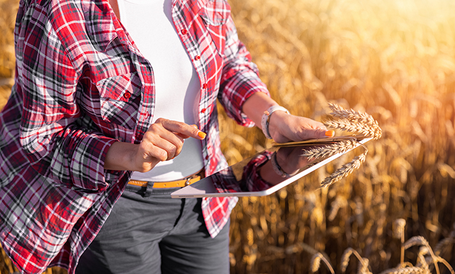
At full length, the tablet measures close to 0.281 m.
